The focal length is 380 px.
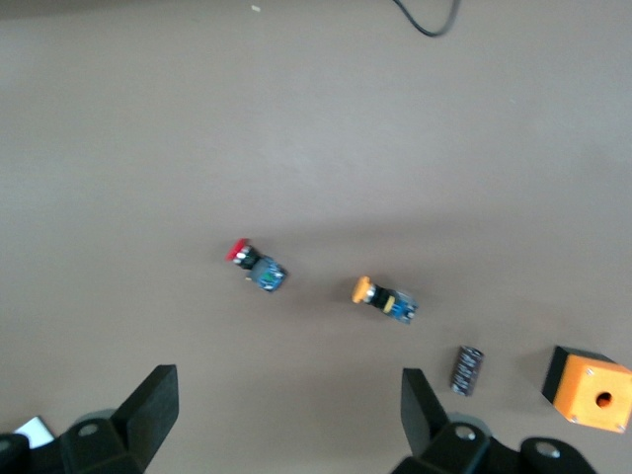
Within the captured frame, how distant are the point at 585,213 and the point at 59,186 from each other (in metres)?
0.717

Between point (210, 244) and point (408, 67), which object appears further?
point (210, 244)

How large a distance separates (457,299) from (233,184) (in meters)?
0.347

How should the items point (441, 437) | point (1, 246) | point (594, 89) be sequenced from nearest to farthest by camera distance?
1. point (441, 437)
2. point (594, 89)
3. point (1, 246)

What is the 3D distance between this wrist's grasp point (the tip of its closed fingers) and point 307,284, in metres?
0.370

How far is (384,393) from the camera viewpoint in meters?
0.552

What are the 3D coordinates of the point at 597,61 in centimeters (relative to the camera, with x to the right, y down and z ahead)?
(35.3, -22.4, 47.9)

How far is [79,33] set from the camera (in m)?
0.497

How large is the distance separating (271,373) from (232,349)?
0.218 ft

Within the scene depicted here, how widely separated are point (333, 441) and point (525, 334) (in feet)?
1.048

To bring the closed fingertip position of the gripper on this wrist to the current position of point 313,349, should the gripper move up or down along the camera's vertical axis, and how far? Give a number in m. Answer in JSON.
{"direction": "down", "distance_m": 0.098}

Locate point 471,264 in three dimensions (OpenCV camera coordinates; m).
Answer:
(0.209, 0.035, 0.521)

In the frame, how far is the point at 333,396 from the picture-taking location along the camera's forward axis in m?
0.556

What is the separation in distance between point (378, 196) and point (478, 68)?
0.205m

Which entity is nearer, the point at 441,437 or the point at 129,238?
the point at 441,437

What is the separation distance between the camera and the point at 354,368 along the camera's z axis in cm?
54.9

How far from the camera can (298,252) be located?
528 millimetres

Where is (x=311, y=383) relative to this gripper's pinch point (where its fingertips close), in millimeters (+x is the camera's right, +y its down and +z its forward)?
(1, 151, 391)

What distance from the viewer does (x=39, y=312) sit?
555mm

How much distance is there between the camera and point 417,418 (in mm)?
124

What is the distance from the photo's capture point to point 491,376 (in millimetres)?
543

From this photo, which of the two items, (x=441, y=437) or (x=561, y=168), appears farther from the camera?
(x=561, y=168)

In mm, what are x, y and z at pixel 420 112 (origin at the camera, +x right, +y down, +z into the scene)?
(132, -165, 495)

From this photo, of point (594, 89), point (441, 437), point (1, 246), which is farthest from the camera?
point (1, 246)

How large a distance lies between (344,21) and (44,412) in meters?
0.711

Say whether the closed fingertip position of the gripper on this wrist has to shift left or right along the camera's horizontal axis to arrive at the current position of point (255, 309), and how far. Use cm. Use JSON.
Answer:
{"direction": "left", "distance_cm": 7.9}

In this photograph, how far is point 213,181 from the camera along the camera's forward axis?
518 millimetres
